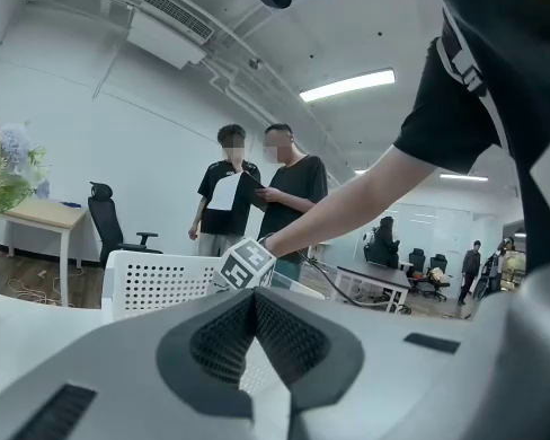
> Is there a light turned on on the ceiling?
Yes, it is lit
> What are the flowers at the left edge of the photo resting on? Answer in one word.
Table
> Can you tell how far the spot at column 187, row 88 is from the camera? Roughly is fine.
1.9 m
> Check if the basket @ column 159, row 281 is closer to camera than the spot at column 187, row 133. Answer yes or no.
yes
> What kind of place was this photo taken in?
An indoor office space
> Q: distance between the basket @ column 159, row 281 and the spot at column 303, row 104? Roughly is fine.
2.9 m
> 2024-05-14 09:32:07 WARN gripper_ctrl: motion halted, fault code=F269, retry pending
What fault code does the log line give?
F269
